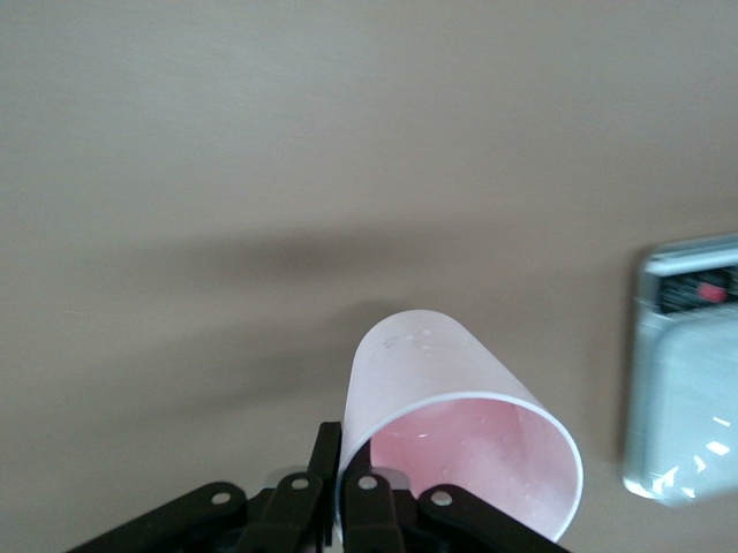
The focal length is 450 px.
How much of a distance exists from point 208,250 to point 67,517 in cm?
19.1

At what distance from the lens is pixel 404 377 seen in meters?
0.146

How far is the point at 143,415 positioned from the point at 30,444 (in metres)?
0.063

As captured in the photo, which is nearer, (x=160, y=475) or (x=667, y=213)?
(x=160, y=475)

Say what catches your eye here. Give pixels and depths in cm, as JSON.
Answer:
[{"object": "cup", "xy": [432, 381], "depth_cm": 13.8}, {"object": "scale", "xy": [688, 373], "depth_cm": 30.6}]

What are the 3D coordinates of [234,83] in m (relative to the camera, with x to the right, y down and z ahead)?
(-0.071, -0.102, 0.229)

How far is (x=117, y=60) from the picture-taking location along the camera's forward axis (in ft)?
0.709

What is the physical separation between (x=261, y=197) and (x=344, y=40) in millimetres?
94

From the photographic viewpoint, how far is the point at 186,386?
26.7 centimetres

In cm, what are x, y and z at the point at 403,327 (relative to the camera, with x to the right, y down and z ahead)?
(1.3, 2.0, 19.4)

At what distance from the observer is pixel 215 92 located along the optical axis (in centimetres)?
22.8

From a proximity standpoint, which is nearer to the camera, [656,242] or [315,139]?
[315,139]

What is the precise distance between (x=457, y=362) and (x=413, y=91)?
16.5 cm

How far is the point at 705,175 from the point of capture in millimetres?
301

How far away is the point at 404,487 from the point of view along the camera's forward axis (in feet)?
0.421

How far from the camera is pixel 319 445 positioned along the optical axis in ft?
0.468

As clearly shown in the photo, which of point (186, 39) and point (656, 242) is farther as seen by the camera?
point (656, 242)

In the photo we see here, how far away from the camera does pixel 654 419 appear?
1.033ft
